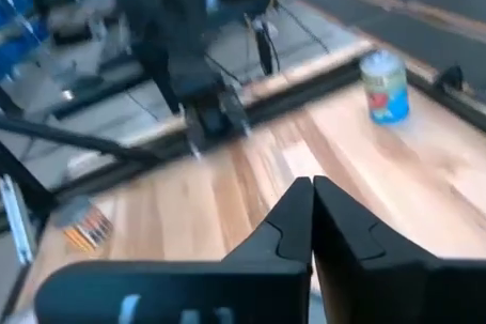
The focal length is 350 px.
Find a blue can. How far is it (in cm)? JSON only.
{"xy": [382, 65], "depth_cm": 53.9}
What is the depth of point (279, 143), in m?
0.631
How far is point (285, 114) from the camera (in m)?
0.701
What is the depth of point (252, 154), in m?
0.628
